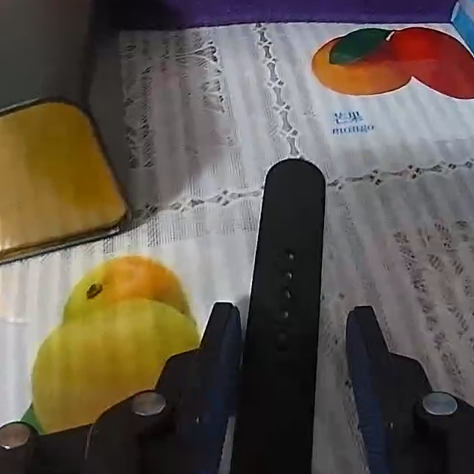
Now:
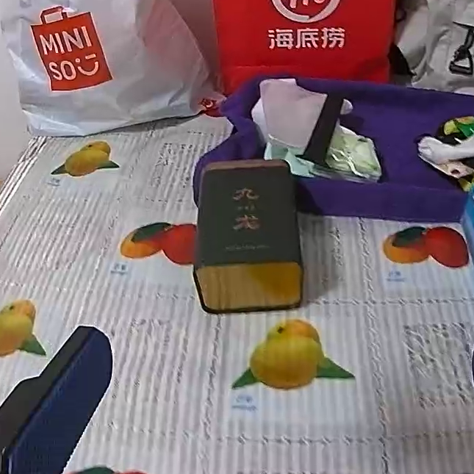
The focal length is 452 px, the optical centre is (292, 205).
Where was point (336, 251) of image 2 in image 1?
[213, 87]
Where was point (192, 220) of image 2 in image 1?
out of view
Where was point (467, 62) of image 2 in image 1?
out of view
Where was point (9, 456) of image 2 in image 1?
on the gripper
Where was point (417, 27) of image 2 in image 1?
out of view
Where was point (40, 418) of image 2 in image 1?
on the gripper
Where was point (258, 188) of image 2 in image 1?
out of view
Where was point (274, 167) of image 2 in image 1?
out of view
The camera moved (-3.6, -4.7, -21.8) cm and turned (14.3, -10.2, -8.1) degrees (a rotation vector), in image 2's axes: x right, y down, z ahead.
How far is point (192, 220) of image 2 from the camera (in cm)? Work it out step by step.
Match in image 1: out of view, so can't triangulate
Depth by eye: about 43.8 cm
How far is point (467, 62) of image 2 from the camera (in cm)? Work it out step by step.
Match in image 1: out of view, so can't triangulate
Depth by eye: about 54.1 cm
